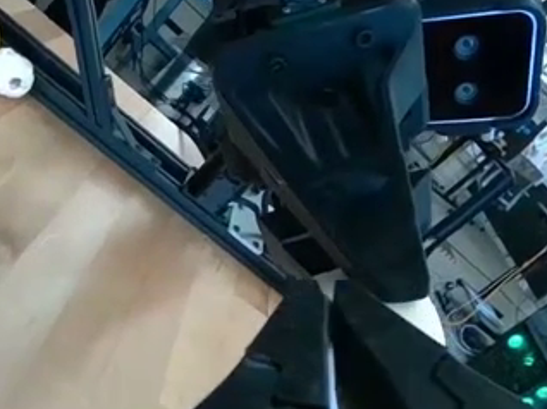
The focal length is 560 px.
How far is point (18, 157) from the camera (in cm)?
49.1
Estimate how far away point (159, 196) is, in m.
0.620
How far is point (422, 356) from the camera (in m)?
0.074
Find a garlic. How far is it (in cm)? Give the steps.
Position in the image: (6, 69)
Endpoints: (8, 48), (8, 97)
Size in the image = 97 - 48 = 49 px
Actual size ≈ 4.5 cm
Depth = focal length · actual size / size in the image = 560 · 4.5 / 49 = 51.4 cm
